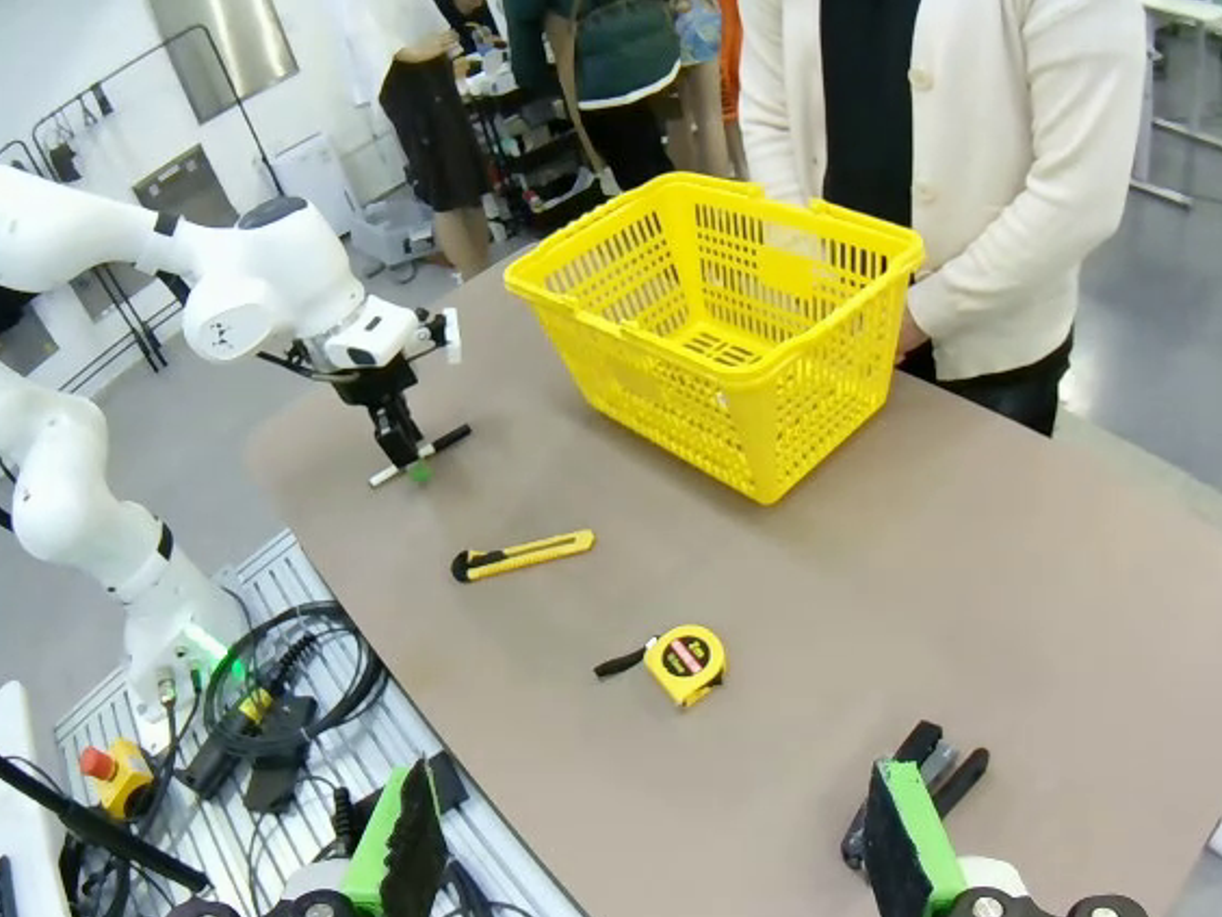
Does the basket measure less than 200mm from side to side? Yes or no?
no
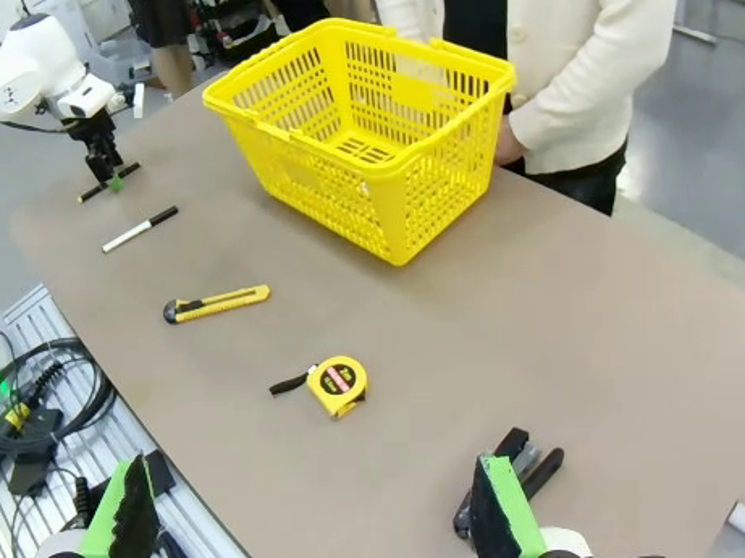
Does the yellow basket measure less than 250mm from side to side? Yes or no?
no
